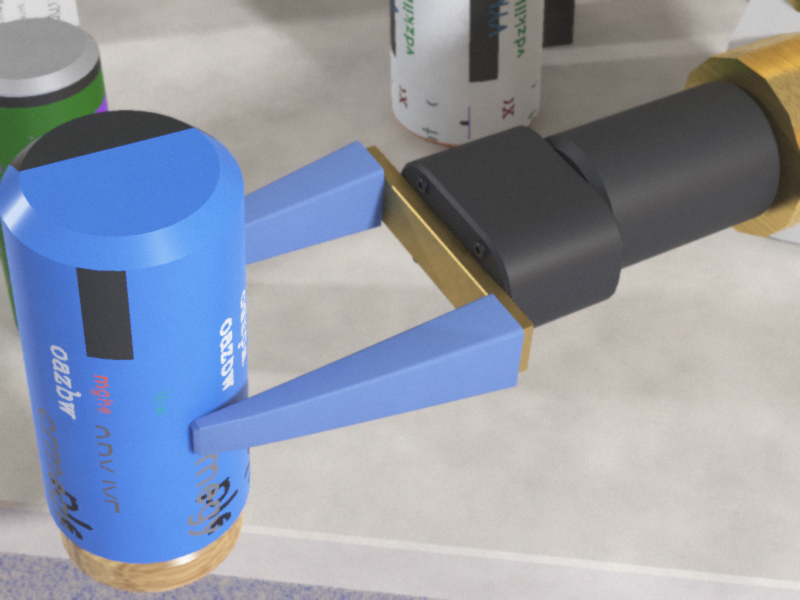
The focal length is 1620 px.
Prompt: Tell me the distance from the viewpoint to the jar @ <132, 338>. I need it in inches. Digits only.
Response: 16.5

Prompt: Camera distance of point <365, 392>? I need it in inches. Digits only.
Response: 18.1

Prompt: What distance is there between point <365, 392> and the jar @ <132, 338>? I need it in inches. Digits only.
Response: 2.9

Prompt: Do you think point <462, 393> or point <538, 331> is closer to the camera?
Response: point <462, 393>

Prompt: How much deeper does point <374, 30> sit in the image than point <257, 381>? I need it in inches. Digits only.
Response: 8.4

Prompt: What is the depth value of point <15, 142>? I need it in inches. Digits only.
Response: 23.9

